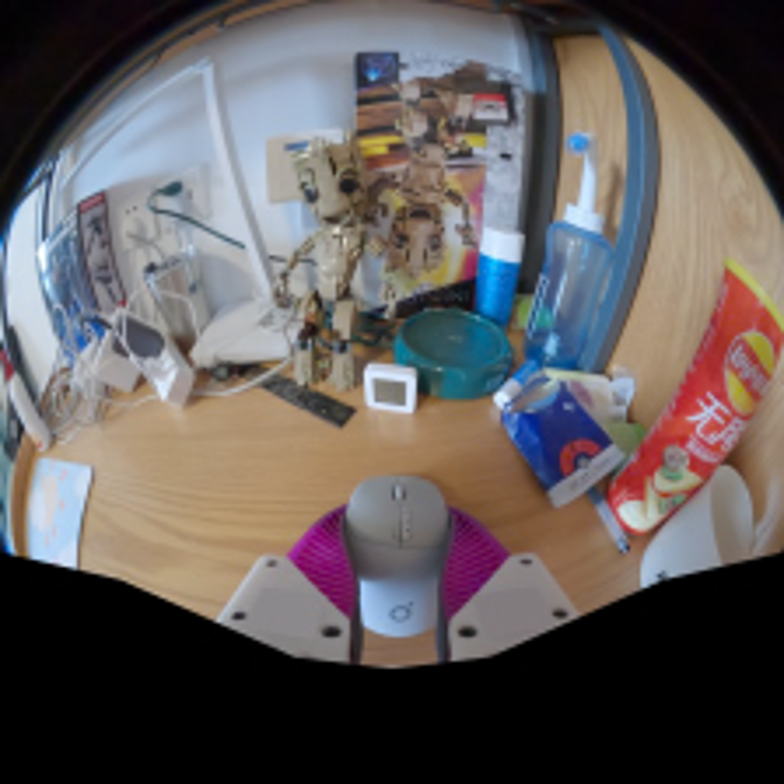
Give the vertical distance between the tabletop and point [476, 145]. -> approx. 23.0 centimeters
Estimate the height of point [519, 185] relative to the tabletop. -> approx. 18.8 centimeters
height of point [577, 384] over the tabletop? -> approx. 2.5 centimeters
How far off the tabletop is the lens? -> approx. 20.2 centimeters
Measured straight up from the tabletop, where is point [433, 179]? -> approx. 18.2 centimeters
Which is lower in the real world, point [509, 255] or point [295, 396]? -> point [295, 396]
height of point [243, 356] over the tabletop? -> approx. 1.8 centimeters
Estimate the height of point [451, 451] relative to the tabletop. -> approx. 0.0 centimeters
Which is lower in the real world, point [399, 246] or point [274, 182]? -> point [399, 246]
